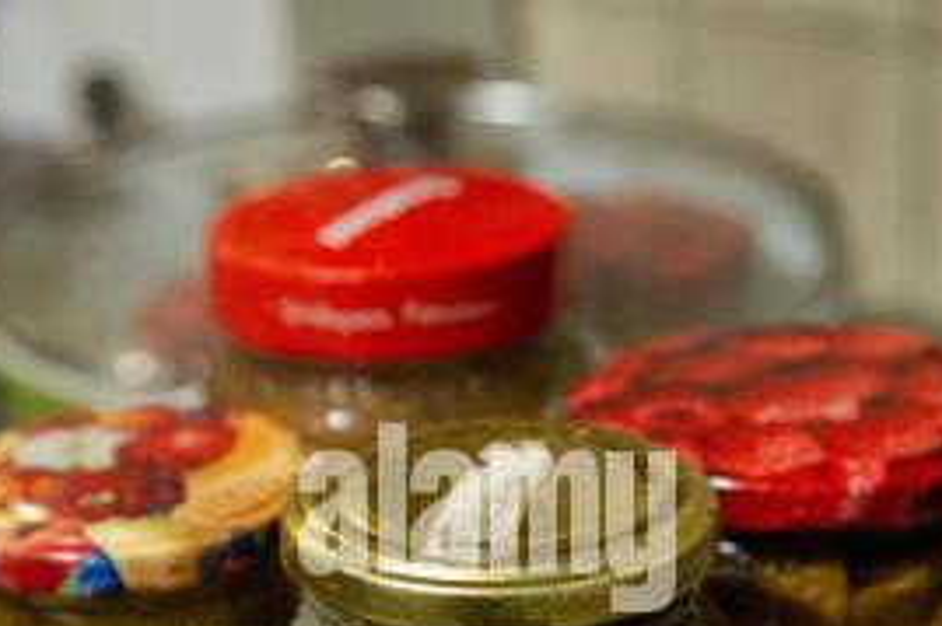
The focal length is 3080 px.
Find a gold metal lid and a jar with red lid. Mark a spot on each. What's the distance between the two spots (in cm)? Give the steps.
Gold metal lid: pixel (499, 529), depth ≈ 49.1 cm
Jar with red lid: pixel (856, 568), depth ≈ 54.0 cm
Difference in the image plane ≈ 6.3 cm
Depth difference = 54.0 - 49.1 = 4.9 cm
Distance = √(difference in the image plane² + depth difference²) = √(6.3² + 4.9²) = 8.0 cm
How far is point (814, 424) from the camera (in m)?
0.547
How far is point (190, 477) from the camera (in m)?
0.542
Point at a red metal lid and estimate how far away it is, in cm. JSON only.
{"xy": [821, 424], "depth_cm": 54.7}
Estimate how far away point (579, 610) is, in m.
0.480
